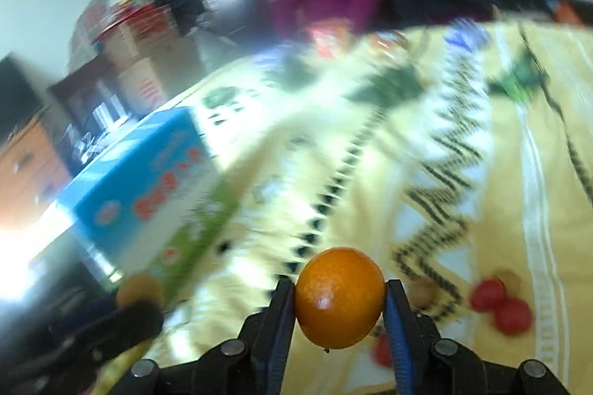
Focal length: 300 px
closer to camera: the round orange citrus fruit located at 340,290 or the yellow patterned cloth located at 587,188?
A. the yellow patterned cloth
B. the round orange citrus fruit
B. the round orange citrus fruit
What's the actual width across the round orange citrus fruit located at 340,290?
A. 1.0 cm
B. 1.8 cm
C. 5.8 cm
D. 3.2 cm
D. 3.2 cm
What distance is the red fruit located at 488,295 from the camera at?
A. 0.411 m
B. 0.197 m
B. 0.197 m
